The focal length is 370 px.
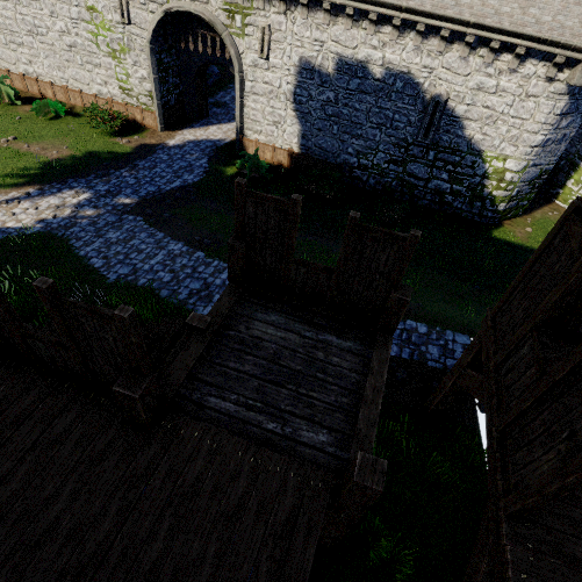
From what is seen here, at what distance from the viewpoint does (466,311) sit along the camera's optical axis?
12.7 m

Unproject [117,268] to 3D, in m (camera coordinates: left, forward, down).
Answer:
(6.05, 13.51, -0.82)

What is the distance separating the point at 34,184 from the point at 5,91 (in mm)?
9311

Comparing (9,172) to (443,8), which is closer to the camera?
(443,8)

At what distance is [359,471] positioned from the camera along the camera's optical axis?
4.24m

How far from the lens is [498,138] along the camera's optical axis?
1610cm

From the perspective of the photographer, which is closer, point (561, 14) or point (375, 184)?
point (561, 14)

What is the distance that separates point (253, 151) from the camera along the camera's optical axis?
2079 cm

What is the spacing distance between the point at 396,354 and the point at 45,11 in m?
24.7

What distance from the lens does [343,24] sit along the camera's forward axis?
50.0 feet

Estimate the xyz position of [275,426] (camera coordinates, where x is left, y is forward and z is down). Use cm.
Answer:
(20, 564, 199)

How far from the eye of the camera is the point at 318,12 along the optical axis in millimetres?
15257

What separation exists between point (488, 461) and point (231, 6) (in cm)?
1969

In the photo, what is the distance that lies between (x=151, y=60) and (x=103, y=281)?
13201 millimetres

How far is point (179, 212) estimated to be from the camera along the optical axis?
1662 cm

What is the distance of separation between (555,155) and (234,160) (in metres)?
16.5

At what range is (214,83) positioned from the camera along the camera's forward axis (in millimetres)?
27180

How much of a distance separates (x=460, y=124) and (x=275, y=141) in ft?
31.0

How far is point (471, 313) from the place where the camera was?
41.9 feet

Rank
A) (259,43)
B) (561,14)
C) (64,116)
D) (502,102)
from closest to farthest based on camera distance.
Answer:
(561,14), (502,102), (259,43), (64,116)

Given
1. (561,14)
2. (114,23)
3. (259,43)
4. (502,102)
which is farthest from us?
(114,23)

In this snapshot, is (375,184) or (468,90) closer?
(468,90)

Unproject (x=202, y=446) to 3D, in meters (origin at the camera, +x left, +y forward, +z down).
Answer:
(1.18, 5.28, 2.10)
